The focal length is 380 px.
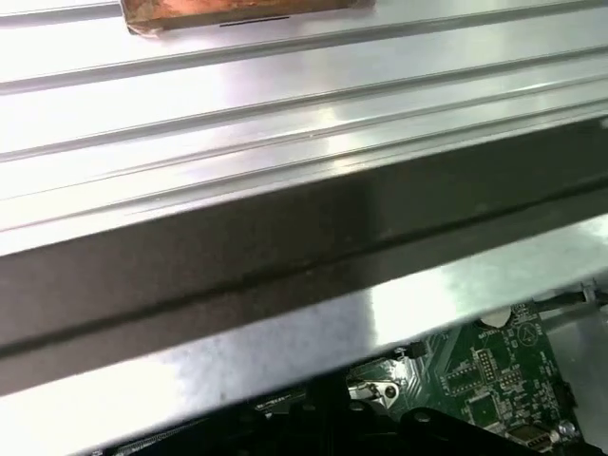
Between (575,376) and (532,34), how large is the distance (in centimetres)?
22.5

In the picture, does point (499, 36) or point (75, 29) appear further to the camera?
point (499, 36)

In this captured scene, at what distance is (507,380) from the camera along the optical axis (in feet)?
0.653

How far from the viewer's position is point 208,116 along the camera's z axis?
21.1 centimetres

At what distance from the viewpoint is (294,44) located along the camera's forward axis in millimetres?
232

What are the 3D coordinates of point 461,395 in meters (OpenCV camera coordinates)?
(0.082, 0.084, 0.193)

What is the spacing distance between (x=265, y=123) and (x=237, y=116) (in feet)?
0.053

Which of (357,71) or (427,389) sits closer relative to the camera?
(427,389)

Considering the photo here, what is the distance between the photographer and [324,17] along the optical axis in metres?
0.239

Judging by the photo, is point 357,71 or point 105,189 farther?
point 357,71

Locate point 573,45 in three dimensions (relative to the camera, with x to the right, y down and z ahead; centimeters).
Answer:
(18.9, -13.1, 26.0)

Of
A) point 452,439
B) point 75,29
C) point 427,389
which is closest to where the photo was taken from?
point 452,439

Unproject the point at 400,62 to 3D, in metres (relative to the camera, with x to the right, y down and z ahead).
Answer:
(0.062, -0.109, 0.238)

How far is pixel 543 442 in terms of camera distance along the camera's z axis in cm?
18.2

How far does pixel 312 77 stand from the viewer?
0.746 ft

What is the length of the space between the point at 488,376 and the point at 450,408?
0.027 metres

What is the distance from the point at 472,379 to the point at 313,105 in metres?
0.175

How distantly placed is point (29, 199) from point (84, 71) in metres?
0.076

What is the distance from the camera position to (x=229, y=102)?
21.5 centimetres

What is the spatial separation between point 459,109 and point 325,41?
94mm

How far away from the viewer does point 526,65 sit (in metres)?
0.250

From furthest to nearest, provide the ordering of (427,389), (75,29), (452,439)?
1. (75,29)
2. (427,389)
3. (452,439)

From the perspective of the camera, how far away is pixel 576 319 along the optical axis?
0.229m
